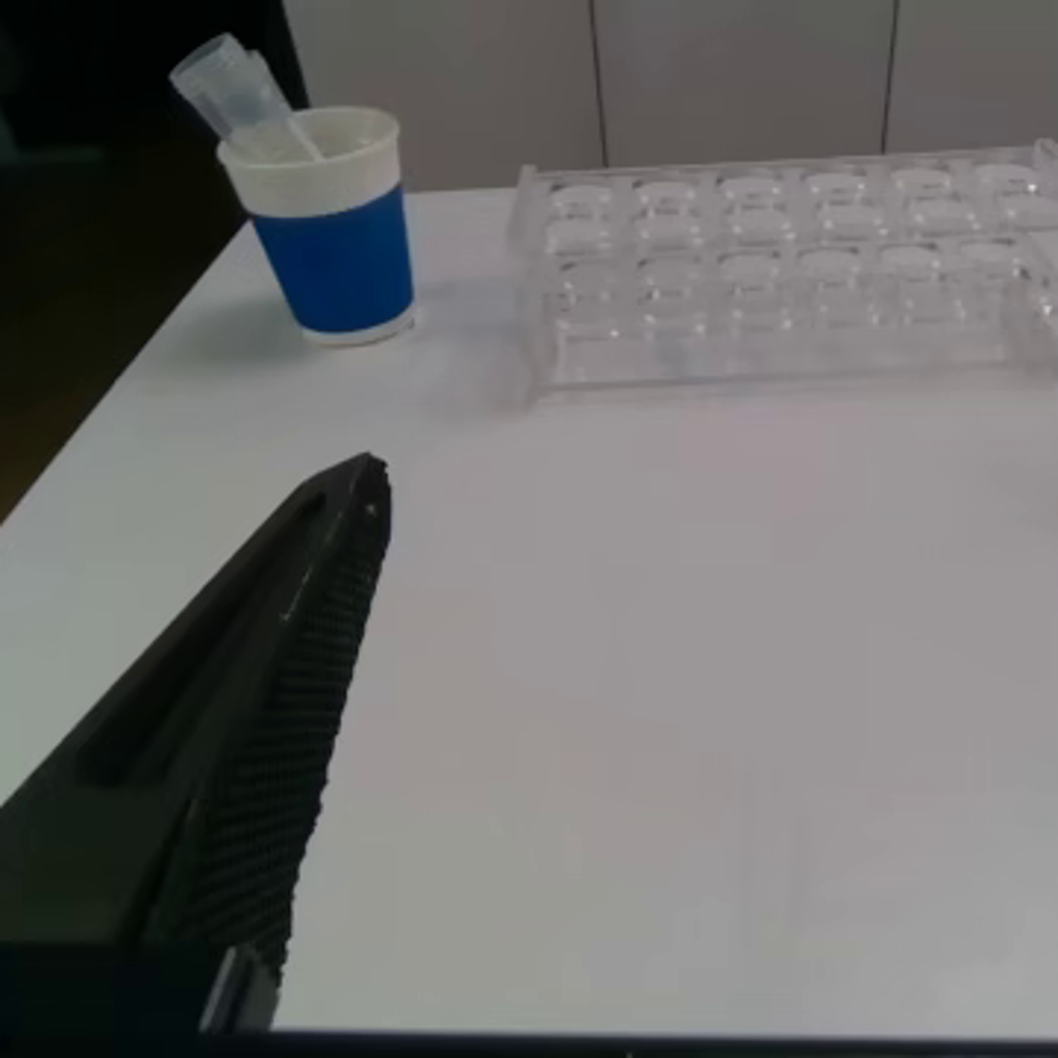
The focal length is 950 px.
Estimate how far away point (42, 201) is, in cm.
267.0
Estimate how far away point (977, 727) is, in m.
0.272
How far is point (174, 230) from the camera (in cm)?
247.4
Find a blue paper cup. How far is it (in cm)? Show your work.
Location: (321, 204)
Edge pixels: (297, 114), (387, 335)
Span in the image = sqrt((387 - 297)^2 + (335 - 114)^2) = 239 px
Actual span ≈ 10.7 cm
Distance from the camera = focal length * actual span / span in the image = 950 * 10.7 / 239 = 42.5 cm
